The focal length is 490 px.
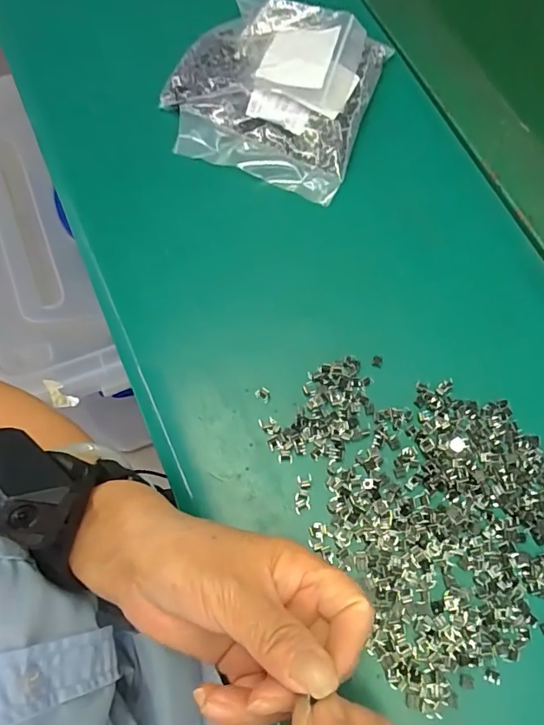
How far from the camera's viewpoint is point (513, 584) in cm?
24.7

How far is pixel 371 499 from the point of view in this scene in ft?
0.91

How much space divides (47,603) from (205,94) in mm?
362

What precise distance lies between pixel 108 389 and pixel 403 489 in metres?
0.56

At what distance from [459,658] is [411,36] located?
35.49 inches

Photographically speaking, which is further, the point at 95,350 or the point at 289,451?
the point at 95,350

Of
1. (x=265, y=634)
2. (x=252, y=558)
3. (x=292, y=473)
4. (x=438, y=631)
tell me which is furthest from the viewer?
(x=292, y=473)

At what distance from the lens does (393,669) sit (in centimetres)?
23.2

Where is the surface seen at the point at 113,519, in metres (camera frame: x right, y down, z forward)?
(-0.076, 0.081, 0.241)

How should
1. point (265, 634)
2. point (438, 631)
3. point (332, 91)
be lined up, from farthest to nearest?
point (332, 91), point (438, 631), point (265, 634)

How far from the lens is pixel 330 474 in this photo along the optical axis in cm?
28.8

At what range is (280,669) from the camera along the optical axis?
17.6cm

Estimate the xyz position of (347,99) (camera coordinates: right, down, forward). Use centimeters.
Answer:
(6.2, -19.0, 40.0)

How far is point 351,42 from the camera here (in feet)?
1.35

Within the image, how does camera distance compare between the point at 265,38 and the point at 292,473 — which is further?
the point at 265,38

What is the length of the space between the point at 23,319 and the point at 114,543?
0.64 meters

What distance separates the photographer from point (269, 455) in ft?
0.98

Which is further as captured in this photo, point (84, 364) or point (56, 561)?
point (84, 364)

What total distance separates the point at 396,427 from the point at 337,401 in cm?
4.2

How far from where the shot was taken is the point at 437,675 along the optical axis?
8.96 inches

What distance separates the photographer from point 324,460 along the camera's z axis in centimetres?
29.2

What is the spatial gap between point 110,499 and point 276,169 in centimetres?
27.1

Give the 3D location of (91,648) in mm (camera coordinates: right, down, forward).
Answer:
(-93, 154, 250)
